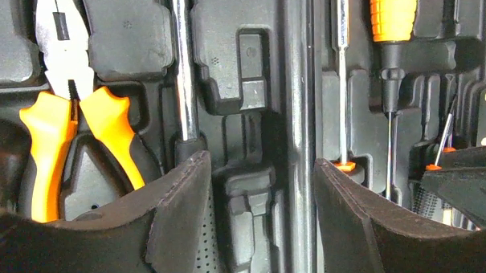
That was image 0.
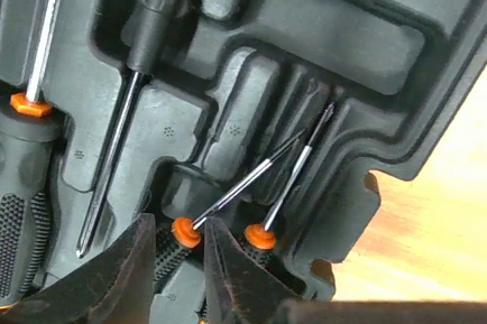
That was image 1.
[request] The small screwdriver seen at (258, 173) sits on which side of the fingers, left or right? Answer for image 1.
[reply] Right, judging by the image.
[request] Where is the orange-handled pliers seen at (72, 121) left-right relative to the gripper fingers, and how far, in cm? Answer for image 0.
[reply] 7.7 cm left or so.
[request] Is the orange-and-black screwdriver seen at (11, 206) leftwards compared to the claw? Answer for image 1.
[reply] yes
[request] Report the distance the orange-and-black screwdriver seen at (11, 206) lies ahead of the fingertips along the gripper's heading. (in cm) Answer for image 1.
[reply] 1.6 cm along the approach axis.
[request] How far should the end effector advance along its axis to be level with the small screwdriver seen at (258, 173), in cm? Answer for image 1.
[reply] Looks like 0.7 cm.
